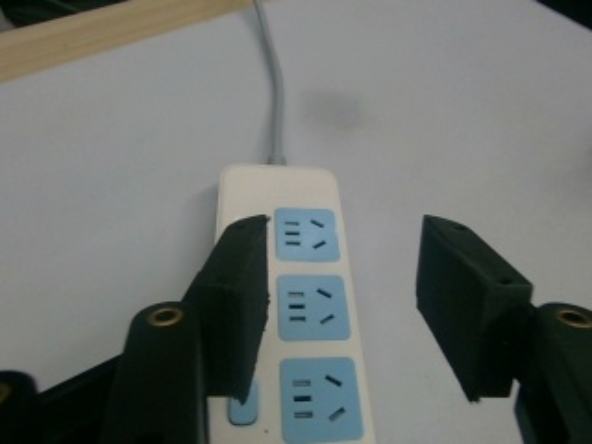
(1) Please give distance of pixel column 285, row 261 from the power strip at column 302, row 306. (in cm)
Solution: 2.5
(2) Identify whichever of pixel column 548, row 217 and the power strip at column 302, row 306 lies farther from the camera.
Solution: pixel column 548, row 217
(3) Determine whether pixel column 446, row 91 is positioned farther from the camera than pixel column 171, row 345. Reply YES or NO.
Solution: YES.
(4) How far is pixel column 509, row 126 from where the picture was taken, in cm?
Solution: 34.5
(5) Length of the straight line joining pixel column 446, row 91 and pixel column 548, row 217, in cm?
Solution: 14.4
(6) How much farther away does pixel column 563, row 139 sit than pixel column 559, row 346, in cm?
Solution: 28.6
